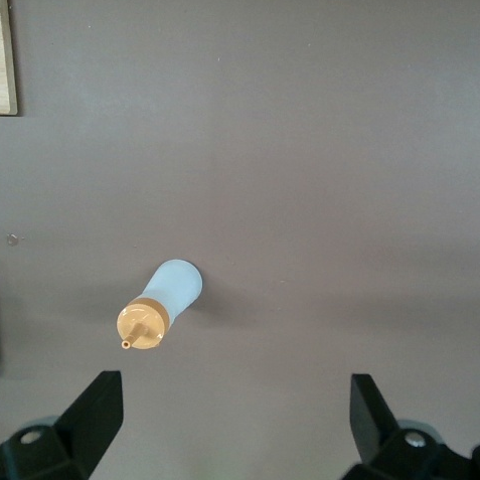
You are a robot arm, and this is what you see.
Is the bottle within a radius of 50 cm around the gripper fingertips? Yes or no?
Yes.
